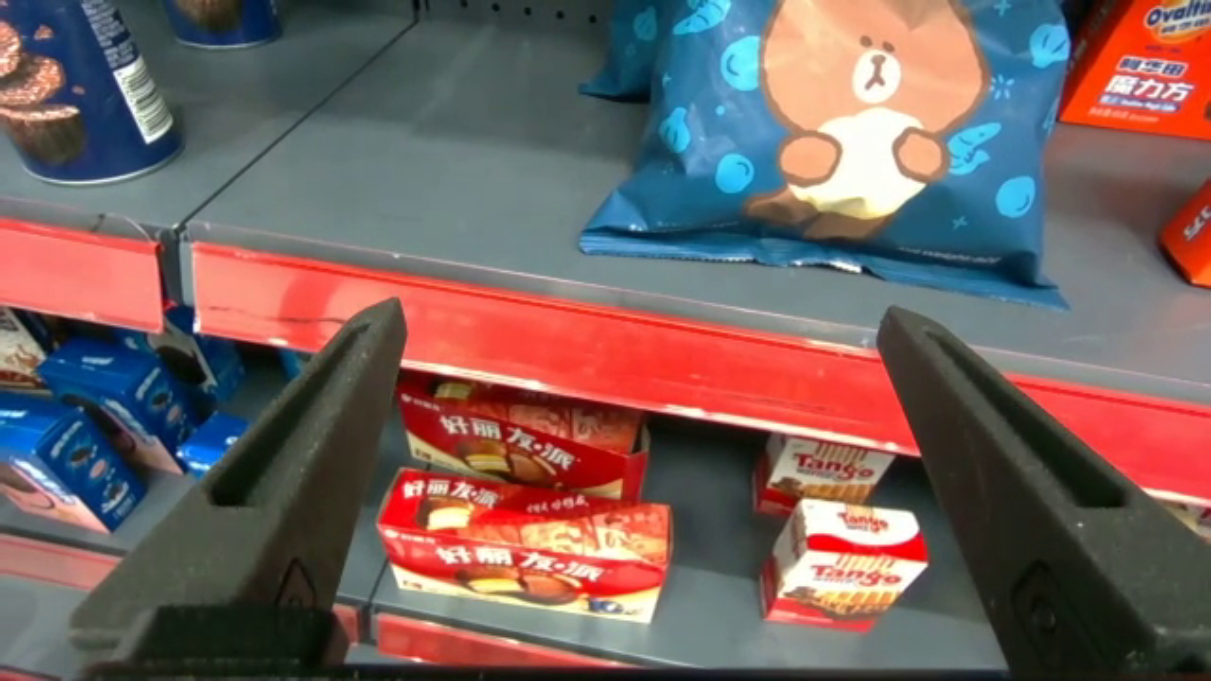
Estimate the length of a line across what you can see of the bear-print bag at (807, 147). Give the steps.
Actual size ~ 16.5 cm
Edges: (644, 144), (1041, 153)
Size in pixels = sqrt((1041 - 644)**2 + (153 - 144)**2) = 397 px
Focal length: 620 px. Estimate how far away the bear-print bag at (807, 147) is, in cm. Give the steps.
Distance from the camera = focal length * actual size / size in pixels = 620 * 16.5 / 397 = 25.8 cm
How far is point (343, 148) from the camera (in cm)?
32.9
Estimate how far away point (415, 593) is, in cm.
57.3
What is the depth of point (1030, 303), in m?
0.276
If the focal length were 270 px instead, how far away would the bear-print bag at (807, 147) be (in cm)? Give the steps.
Distance from the camera = focal length * actual size / size in pixels = 270 * 16.5 / 397 = 11.2 cm
